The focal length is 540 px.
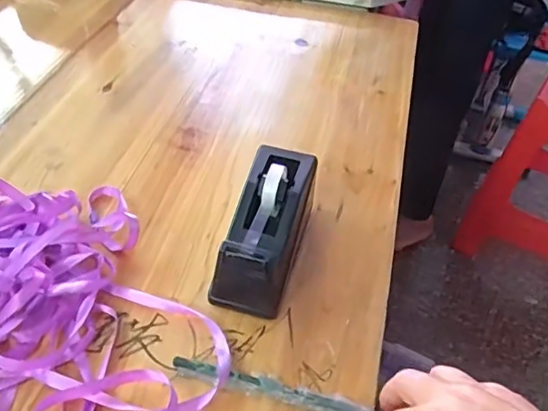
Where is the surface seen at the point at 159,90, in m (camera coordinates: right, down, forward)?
(-0.150, -0.151, 0.714)

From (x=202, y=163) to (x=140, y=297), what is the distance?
0.190 metres

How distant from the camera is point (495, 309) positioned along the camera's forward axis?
1.409m

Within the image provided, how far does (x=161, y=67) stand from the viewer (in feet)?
2.486

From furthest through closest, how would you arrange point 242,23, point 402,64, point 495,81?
point 495,81 → point 242,23 → point 402,64

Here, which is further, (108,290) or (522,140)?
(522,140)

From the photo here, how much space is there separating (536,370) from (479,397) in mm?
1101

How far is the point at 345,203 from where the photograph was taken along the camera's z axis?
1.867 feet

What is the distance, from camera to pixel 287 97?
0.711m

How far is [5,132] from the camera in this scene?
0.629 metres

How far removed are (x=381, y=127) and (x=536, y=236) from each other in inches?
37.45

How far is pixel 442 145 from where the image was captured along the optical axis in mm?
1328

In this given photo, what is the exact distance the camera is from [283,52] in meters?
0.810

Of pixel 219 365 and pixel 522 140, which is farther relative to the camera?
pixel 522 140

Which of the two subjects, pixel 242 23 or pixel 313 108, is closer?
pixel 313 108

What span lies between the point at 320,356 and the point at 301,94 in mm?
391

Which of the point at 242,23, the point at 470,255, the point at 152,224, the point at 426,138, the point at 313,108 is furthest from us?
the point at 470,255

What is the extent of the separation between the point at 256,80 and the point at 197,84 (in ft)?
0.267

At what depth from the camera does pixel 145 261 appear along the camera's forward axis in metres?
0.496

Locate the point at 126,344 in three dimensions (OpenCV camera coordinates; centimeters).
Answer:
(-11.7, 11.0, 43.0)

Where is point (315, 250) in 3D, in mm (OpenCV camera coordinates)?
(39, 42, 512)

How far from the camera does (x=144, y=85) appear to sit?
28.23 inches

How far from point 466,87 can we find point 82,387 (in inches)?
44.86
